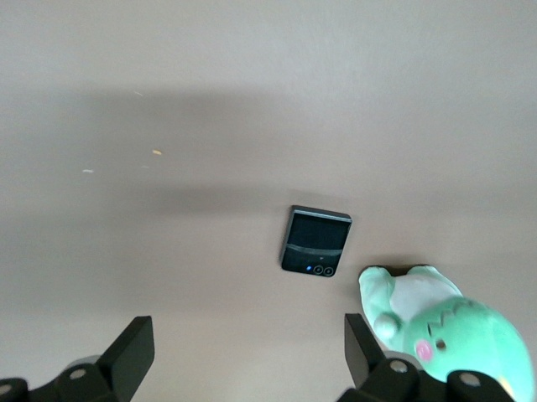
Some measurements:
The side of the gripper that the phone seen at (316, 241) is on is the right.
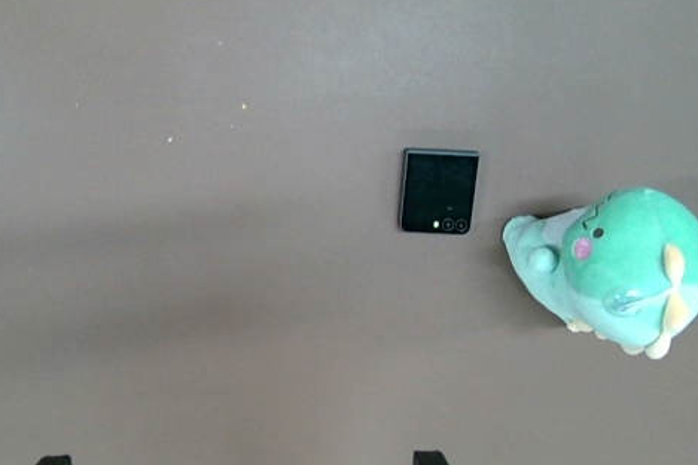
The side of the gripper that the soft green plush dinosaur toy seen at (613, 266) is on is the right.
